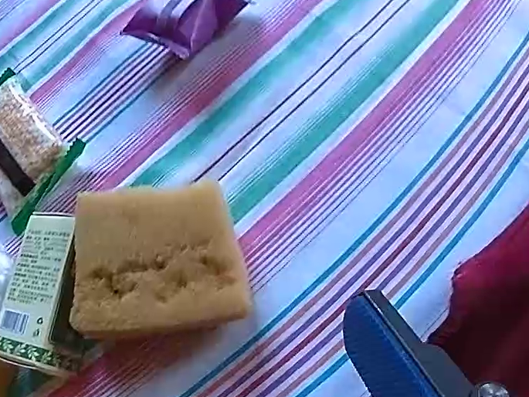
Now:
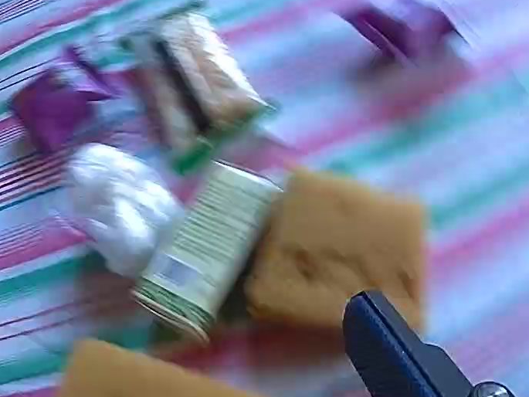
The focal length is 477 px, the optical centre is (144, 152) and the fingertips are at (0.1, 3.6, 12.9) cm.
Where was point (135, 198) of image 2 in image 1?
out of view
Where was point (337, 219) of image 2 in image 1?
[128, 229]
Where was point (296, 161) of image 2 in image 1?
[111, 184]
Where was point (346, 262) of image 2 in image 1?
[146, 267]
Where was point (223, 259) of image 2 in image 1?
[47, 299]
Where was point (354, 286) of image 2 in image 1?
[159, 287]
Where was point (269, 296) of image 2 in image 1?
[89, 321]
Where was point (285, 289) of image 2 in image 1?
[100, 310]
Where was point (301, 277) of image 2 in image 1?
[112, 294]
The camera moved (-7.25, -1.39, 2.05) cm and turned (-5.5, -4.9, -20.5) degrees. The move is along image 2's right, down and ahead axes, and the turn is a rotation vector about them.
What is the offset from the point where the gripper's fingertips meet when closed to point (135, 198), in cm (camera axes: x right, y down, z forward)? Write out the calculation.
Match in image 1: out of view, so can't triangulate
Estimated depth ≈ 21.3 cm
Right of the camera = (x − centre x) × depth ÷ focal length = (135 − 144) × 21.3 ÷ 477 = -0.4 cm
Down from the camera = (y − centre y) × depth ÷ focal length = (198 − 152) × 21.3 ÷ 477 = 2.1 cm
From the fingertips = (right, down, depth) − fingertips = (-0.4, 2.1, 21.3) − (0.1, 3.6, 12.9) = (-0.5, -1.5, 8.4) cm
Between the fingers? no
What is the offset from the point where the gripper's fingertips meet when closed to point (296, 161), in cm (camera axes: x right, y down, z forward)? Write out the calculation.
Match in image 1: (111, 184)
Lens distortion: small
Corrected for the turn = (111, 184) rotated by (5.5, 4.9, 20.5) degrees = (150, 133)
Parallax in x = 150 − 296 = -146 px
Pixels from centre = 150 − 144 = 6 px
Depth = (focal length × move right − pixels from centre × move ahead) ÷ parallax = (477 × (-7.25) − 6 × 2.05) ÷ (-146) = (-3458.25 − 12.3) ÷ (-146) = -3470.55 ÷ (-146) = 23.8 cm
Right of the camera ≈ 7.8 cm
Down from the camera ≈ 0.5 cm
From the fingertips = (right, down, depth) − fingertips = (7.8, 0.5, 23.8) − (0.1, 3.6, 12.9) = (7.7, -3.1, 10.9) cm
Between the fingers? no
